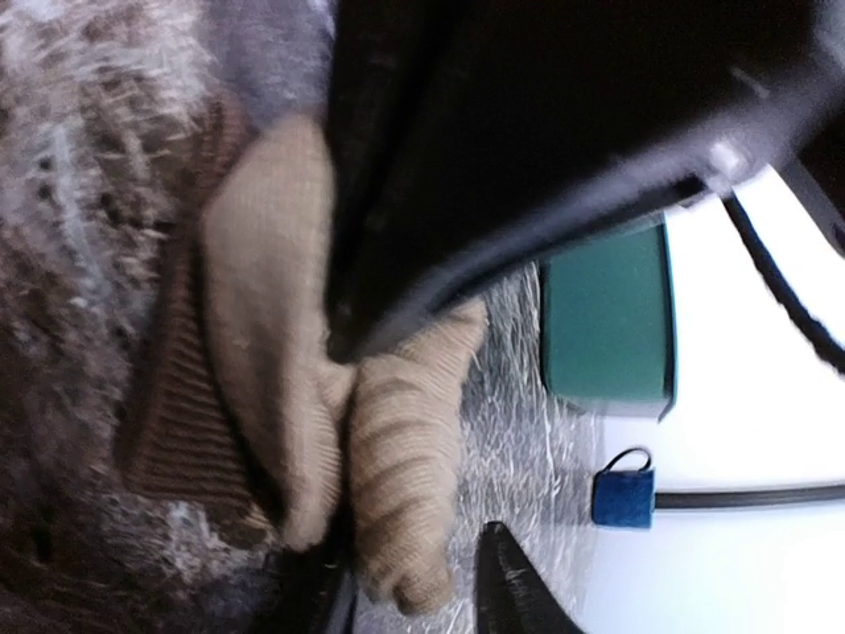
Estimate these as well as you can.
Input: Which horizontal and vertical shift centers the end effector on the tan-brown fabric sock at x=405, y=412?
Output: Move 0.1 centimetres to the left and 3.9 centimetres up to align with the tan-brown fabric sock at x=405, y=412.
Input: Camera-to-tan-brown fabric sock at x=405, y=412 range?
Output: That's 7.7 centimetres.
